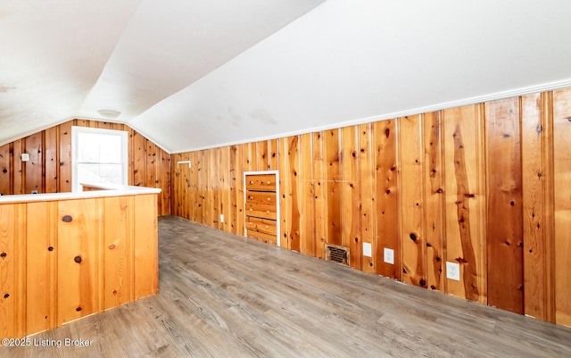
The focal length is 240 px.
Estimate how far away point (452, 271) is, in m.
2.023
